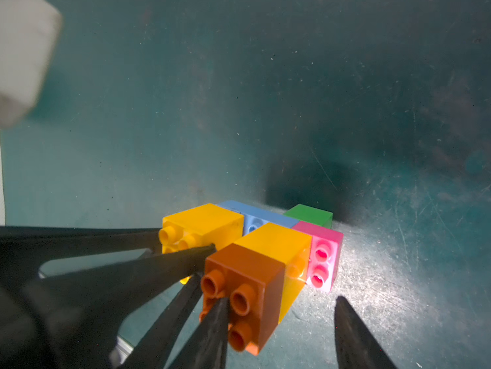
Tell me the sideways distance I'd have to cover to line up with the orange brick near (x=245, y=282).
Something like 0.5in left.
